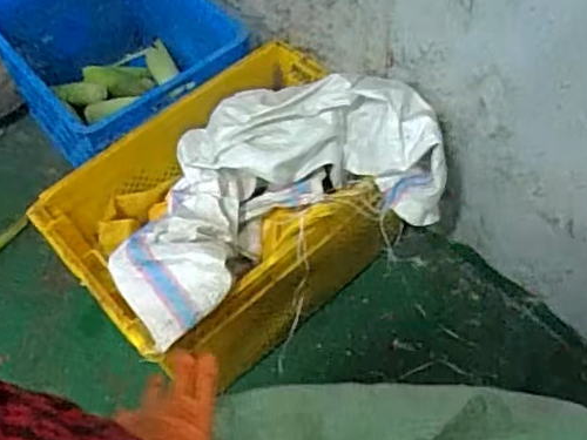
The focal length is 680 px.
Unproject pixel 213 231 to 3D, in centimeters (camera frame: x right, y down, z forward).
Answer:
(-13.1, 1.8, 109.0)

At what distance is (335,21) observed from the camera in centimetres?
121.1

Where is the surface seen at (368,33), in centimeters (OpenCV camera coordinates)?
(12.7, -32.1, 115.9)

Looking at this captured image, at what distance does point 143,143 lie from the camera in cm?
131.9

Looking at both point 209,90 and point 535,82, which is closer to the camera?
point 535,82

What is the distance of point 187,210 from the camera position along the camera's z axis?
3.837ft

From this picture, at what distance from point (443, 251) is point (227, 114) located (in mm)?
496

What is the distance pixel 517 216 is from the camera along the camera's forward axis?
1130 mm

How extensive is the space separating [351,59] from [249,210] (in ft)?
1.108

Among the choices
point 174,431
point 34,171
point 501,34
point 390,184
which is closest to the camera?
point 174,431

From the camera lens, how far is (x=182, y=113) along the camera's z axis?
1.308 m

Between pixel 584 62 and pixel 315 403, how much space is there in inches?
21.12

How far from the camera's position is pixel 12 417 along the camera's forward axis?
376 mm

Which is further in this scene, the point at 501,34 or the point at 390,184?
the point at 390,184

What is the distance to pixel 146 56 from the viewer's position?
1.879 meters

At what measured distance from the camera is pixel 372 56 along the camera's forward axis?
3.855 ft

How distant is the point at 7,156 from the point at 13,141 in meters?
0.046

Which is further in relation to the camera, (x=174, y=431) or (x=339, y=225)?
(x=339, y=225)

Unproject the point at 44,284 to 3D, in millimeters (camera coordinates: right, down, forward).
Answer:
(-517, 133, 1396)

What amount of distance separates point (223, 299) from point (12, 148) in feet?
3.575

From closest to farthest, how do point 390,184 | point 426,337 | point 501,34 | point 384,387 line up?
point 384,387 → point 501,34 → point 390,184 → point 426,337

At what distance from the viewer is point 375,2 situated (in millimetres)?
1098

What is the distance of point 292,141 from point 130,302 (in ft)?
1.205
